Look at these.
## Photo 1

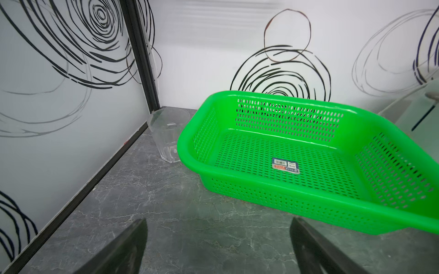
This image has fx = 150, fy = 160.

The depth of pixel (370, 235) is 23.6 centimeters.
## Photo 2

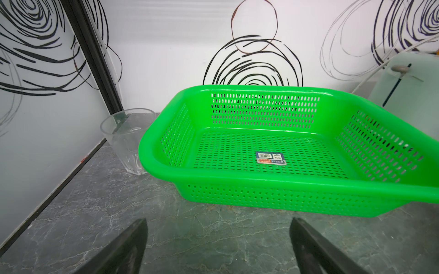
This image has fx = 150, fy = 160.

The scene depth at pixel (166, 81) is 46.4 centimeters.
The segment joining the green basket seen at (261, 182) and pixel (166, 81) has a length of 42.3 centimeters.
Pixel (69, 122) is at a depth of 34.2 centimeters.
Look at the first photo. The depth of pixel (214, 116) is 36.4 centimeters.
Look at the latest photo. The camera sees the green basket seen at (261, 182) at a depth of 14.9 centimeters.
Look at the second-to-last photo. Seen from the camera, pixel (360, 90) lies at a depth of 45.8 centimeters.
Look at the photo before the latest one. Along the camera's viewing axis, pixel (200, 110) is 31.3 centimeters out.
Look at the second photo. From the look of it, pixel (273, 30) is 40.6 centimeters from the camera.
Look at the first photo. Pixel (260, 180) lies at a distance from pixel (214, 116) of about 21.0 centimeters.
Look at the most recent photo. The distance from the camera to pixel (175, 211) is 22.3 centimeters.
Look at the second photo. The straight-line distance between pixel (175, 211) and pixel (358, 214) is 25.2 centimeters.
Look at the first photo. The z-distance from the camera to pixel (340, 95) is 47.3 centimeters.
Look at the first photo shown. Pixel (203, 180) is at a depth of 25.7 centimeters.
